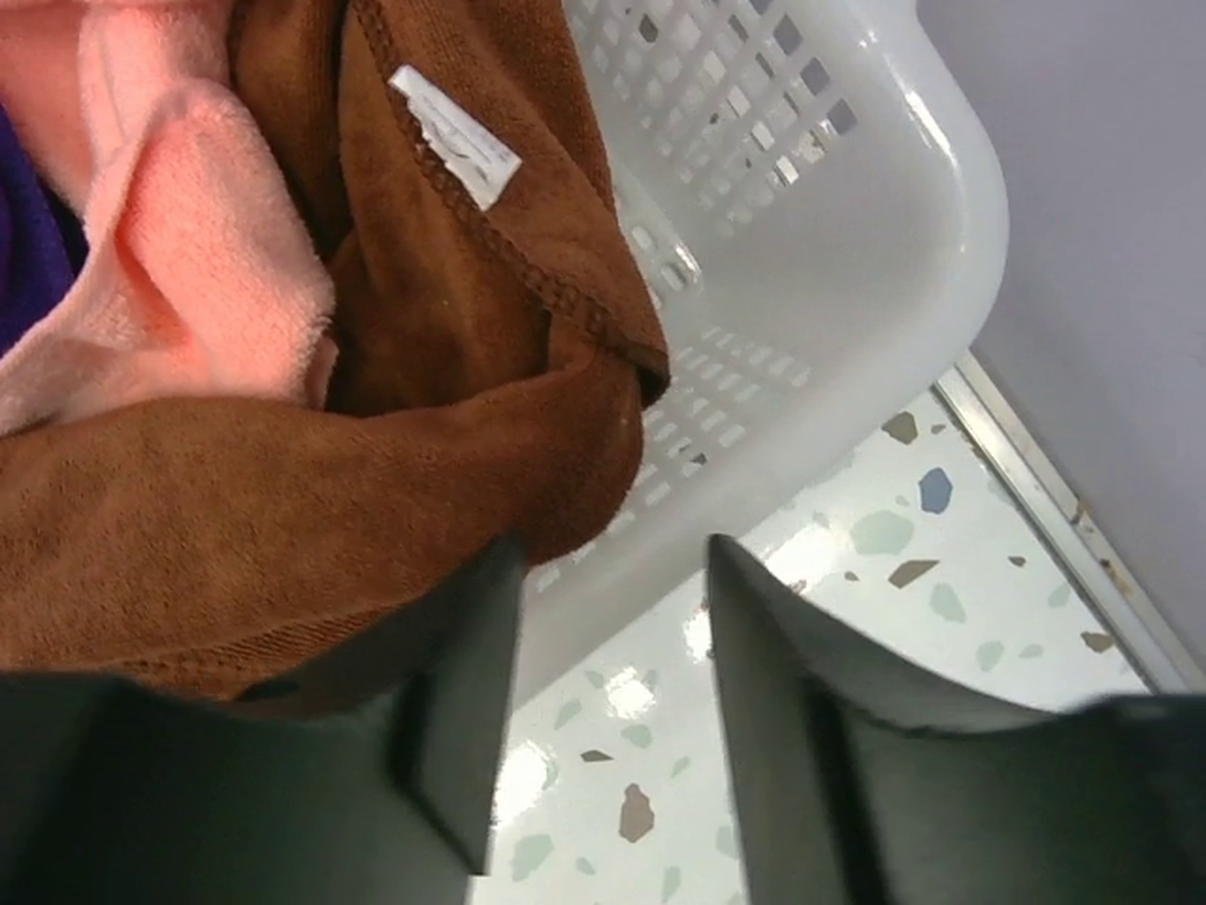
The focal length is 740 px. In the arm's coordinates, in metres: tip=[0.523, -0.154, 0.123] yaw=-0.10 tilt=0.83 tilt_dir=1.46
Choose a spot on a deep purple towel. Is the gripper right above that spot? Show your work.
Deep purple towel: at (34, 264)
Spot straight below the gripper: (610, 545)
Gap right in the picture ≈ -0.135 m
Gap up in the picture ≈ 0.063 m
Picture right, in the arm's axes = (cos(yaw), sin(yaw)) = (cos(-0.10), sin(-0.10)) = (0.995, -0.100)
Picture up, in the arm's axes = (-sin(yaw), cos(yaw)) = (0.100, 0.995)
Move = gap right × picture right + gap up × picture up = -0.135 × (0.995, -0.100) + 0.063 × (0.100, 0.995) = (-0.128, 0.076) m
Goal = tip + move = (0.523, -0.154) + (-0.128, 0.076) = (0.395, -0.078) m
Distance to move = √((-0.128)² + 0.076²) = 0.149 m
Lined up (within 0.02 m)? 0.149 ≥ 0.02, so no
